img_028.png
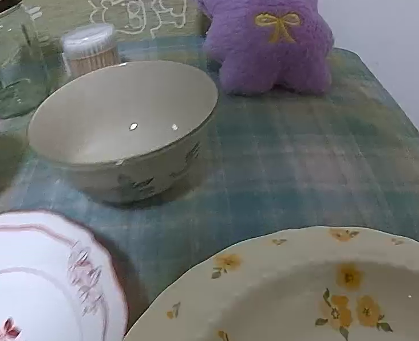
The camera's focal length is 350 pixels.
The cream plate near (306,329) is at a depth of 13.7 centimeters.
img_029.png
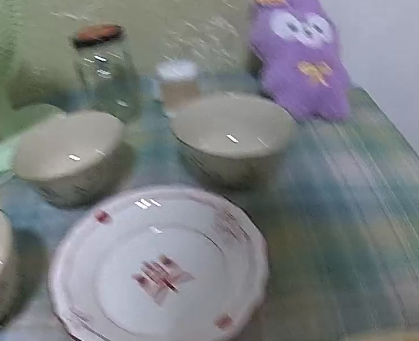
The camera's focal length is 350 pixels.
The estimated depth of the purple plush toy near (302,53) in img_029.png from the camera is 46.5 centimeters.
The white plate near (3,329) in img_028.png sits 16.8 centimeters from the camera.
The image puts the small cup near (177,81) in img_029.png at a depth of 46.8 centimeters.
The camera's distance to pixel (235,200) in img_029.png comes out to 36.4 centimeters.
